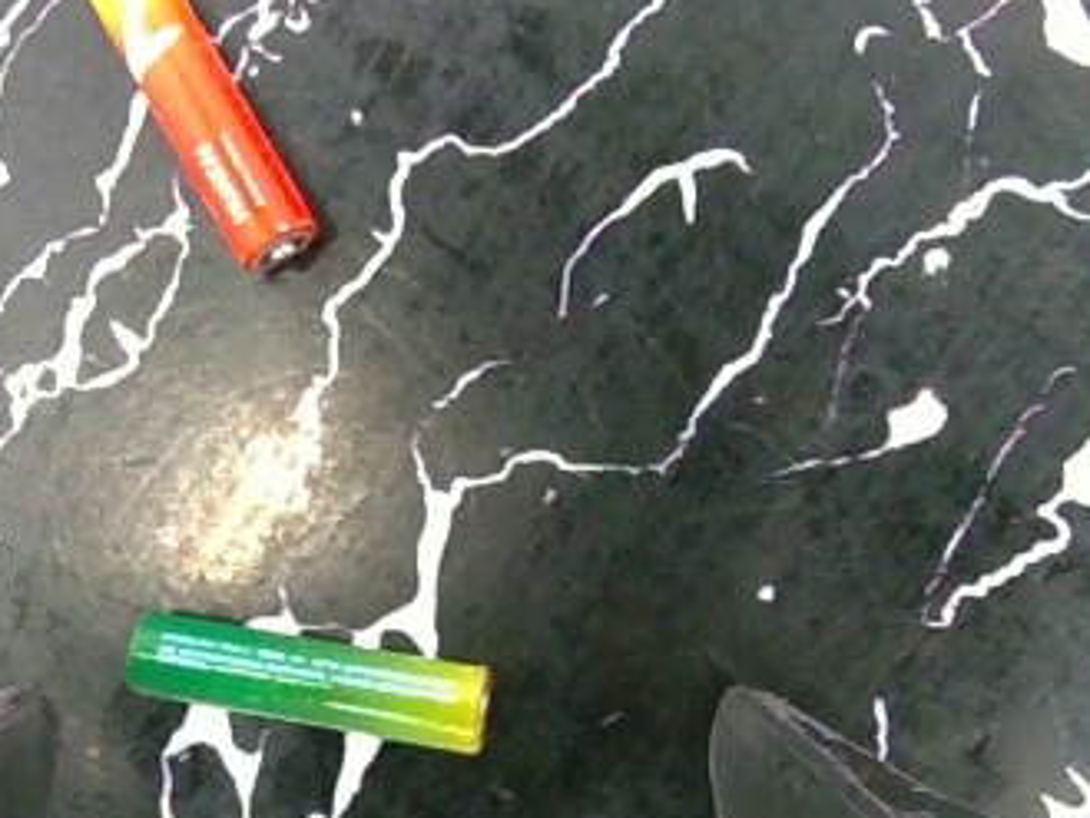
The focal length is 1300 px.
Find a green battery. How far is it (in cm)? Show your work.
Position in the image: (425, 700)
Edge pixels: (130, 651), (486, 712)
Span in pixels = sqrt((486 - 130)^2 + (712 - 651)^2) = 361 px
Physical span: about 4.3 cm
Depth = focal length * physical span / span in pixels = 1300 * 4.3 / 361 = 15.5 cm
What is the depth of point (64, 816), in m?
0.167
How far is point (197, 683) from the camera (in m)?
0.154
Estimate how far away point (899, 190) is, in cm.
14.9
